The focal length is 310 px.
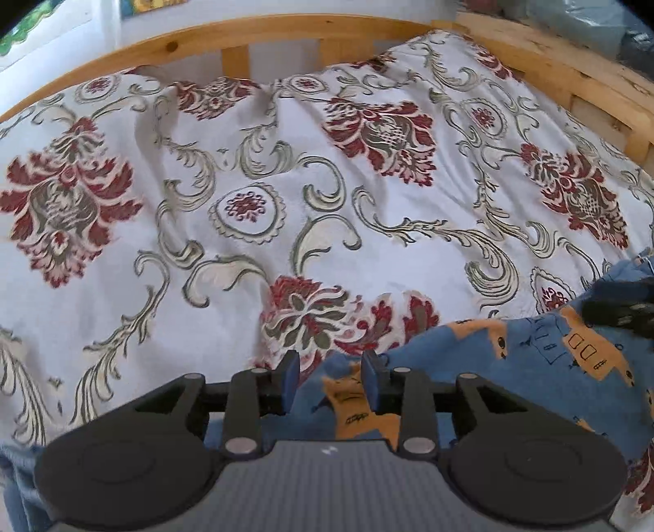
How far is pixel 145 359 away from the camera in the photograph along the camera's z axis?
0.170 metres

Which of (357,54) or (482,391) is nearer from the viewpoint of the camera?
(482,391)

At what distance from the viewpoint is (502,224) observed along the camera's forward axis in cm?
27.6

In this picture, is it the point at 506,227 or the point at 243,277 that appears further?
the point at 506,227

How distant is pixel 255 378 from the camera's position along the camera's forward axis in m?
0.091

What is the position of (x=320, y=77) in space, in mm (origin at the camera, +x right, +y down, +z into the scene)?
(-16, -356, 437)

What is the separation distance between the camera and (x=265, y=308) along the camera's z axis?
0.687 ft

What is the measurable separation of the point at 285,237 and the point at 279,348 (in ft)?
0.318

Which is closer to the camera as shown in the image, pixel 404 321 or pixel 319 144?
pixel 404 321

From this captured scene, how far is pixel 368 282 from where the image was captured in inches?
9.22

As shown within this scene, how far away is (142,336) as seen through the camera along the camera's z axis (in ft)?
0.589

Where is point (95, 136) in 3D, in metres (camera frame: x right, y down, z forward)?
(-0.247, -0.156, 0.219)

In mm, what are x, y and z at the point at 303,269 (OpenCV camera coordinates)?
(-21, -12, 242)

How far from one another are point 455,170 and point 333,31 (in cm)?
38.9

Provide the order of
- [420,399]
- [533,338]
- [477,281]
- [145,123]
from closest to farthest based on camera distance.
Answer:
[420,399], [533,338], [477,281], [145,123]

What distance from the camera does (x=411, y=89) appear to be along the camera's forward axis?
0.393 meters

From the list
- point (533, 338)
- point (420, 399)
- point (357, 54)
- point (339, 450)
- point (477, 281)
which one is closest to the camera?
point (339, 450)

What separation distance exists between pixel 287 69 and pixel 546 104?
1.633ft

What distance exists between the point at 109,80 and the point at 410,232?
16.78 inches

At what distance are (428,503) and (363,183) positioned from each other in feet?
0.950

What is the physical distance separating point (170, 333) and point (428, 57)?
0.564 meters

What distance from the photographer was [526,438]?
5.4 centimetres

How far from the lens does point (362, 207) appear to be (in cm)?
28.2
